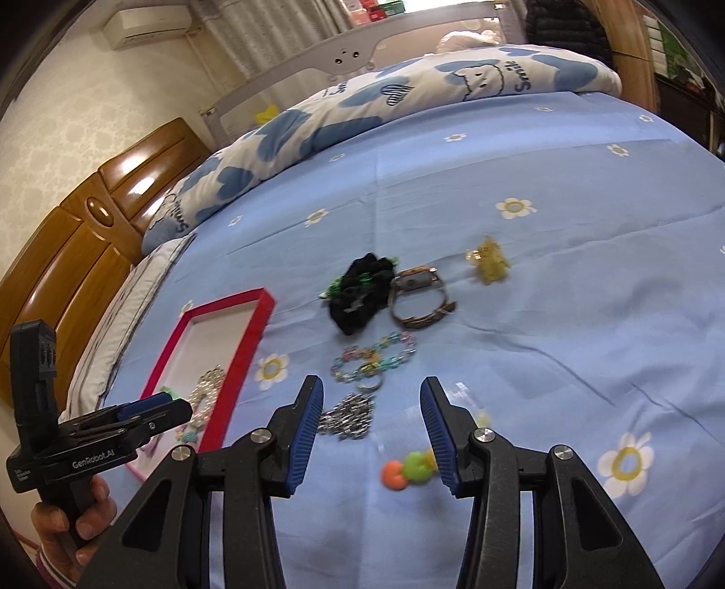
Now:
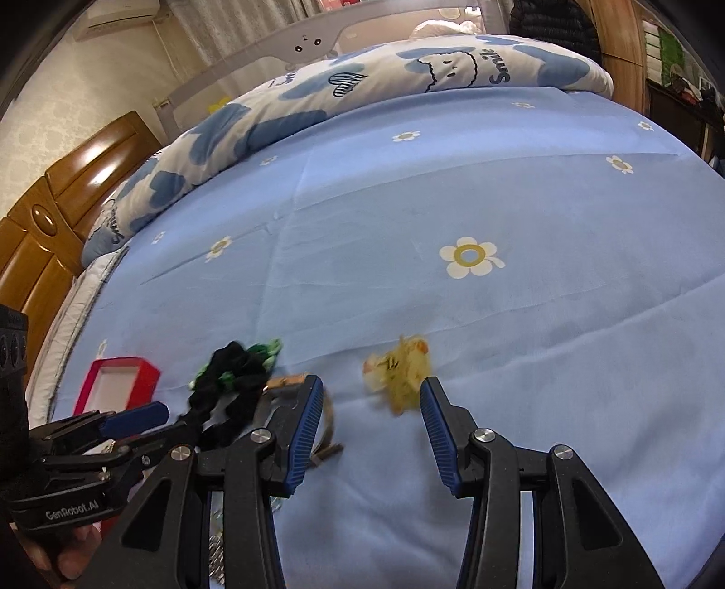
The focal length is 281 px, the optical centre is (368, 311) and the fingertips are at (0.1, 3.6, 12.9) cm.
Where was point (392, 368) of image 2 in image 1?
[484, 251]
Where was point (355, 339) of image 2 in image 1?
[451, 251]
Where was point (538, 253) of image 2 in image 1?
[558, 203]
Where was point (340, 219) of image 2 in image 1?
[422, 191]
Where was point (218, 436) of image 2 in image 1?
[361, 317]
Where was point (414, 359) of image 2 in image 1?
[495, 247]
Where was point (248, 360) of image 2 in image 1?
[382, 262]
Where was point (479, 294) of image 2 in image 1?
[524, 225]
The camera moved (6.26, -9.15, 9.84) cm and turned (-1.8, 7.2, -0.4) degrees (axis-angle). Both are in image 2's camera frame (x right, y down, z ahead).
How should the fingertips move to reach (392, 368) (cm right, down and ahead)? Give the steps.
In image 1: (484, 251)
Lens distortion: small
Without the rotation = (484, 251) rotated by (1.8, -7.2, 0.4) degrees = (446, 245)
Parallax in y = 245 - 368 = -123 px
Pixels from centre = 245 - 311 = -66 px
Depth = (focal length * move down - pixels from centre * move ahead) / parallax = (281 * (-9.15) - (-66) * 9.84) / (-123) = (-2571.15 - (-649.44)) / (-123) = -1921.71 / (-123) = 15.6 cm
Right of the camera = (x - centre x) * depth / focal length = (392 - 368) * 15.6 / 281 = 1.3 cm
Down from the camera = (y - centre y) * depth / focal length = (368 - 311) * 15.6 / 281 = 3.2 cm
From the fingertips = (right, down, depth) - fingertips = (1.3, 3.2, 15.6) - (0.1, 3.6, 12.9) = (1.2, -0.4, 2.7) cm
Is that point where the fingertips would close? no
